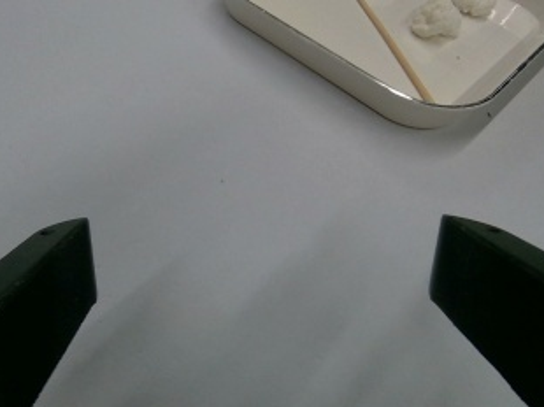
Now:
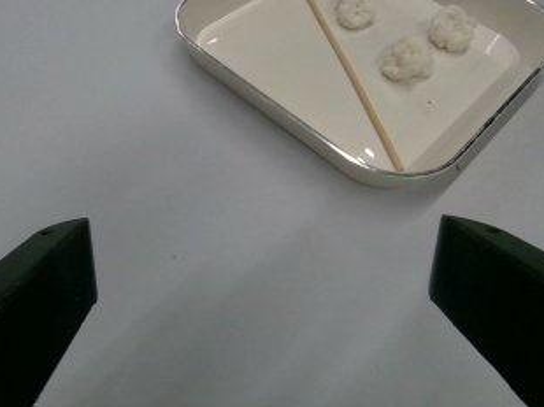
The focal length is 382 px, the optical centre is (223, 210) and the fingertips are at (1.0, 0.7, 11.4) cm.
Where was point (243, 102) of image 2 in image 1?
[279, 52]
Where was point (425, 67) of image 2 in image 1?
[454, 25]
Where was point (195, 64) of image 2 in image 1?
[232, 18]
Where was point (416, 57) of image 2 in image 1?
[446, 14]
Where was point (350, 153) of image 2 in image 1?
[388, 85]
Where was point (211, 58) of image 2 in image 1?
[252, 5]
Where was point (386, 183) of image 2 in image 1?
[424, 118]
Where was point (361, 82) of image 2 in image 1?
[392, 37]
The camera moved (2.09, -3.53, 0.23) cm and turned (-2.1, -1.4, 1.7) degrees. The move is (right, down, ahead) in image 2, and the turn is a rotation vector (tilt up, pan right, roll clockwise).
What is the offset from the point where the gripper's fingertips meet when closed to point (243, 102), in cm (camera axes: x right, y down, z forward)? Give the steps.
Match in image 1: (279, 52)
Lens distortion: small
With the camera's turn undone = (279, 52) rotated by (2.1, 1.4, -1.7) degrees = (285, 33)
Parallax in y = 33 - 102 = -69 px
Pixels from centre = 33 - 210 = -177 px
Depth = (focal length · move down - pixels from centre · move ahead) / parallax = (382 · (-3.53) - (-177) · 0.23) / (-69) = (-1348.46 - (-40.71)) / (-69) = -1307.75 / (-69) = 19.0 cm
Right of the camera = (x - centre x) · depth / focal length = (243 - 223) · 19.0 / 382 = 1.0 cm
Down from the camera = (y - centre y) · depth / focal length = (102 - 210) · 19.0 / 382 = -5.4 cm
Offset = (right, down, depth) - fingertips = (1.0, -5.4, 19.0) - (1.0, 0.7, 11.4) = (0.0, -6.1, 7.6) cm
Between the fingers? no
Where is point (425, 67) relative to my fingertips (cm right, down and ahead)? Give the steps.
Match in image 1: (454, 25)
Lens distortion: small
With the camera's turn undone = (454, 25) rotated by (2.1, 1.4, -1.7) degrees = (466, -3)
Parallax in y = -3 - 67 = -70 px
Pixels from centre = -3 - 210 = -213 px
Depth = (focal length · move down - pixels from centre · move ahead) / parallax = (382 · (-3.53) - (-213) · 0.23) / (-70) = (-1348.46 - (-48.99)) / (-70) = -1299.47 / (-70) = 18.6 cm
Right of the camera = (x - centre x) · depth / focal length = (425 - 223) · 18.6 / 382 = 9.8 cm
Down from the camera = (y - centre y) · depth / focal length = (67 - 210) · 18.6 / 382 = -7.0 cm
Offset = (right, down, depth) - fingertips = (9.8, -7.0, 18.6) - (1.0, 0.7, 11.4) = (8.8, -7.7, 7.2) cm
Between the fingers? no
